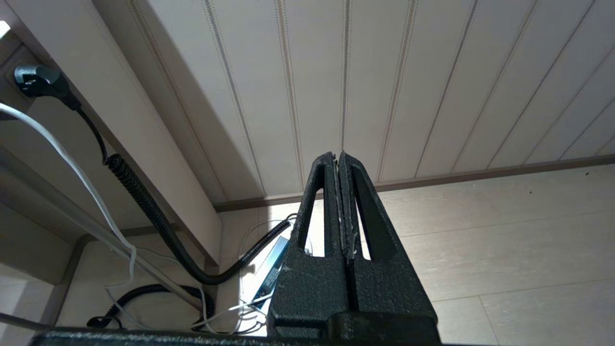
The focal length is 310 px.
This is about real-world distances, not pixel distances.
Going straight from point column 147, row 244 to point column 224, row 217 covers 26.4 cm.
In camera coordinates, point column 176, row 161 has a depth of 73.4 cm.
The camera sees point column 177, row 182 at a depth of 71.4 cm.
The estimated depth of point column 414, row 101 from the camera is 71.6 cm.
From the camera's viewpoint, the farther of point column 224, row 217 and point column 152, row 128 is point column 224, row 217.
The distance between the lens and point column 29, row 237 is 86.0 cm.
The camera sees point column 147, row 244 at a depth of 101.7 cm.
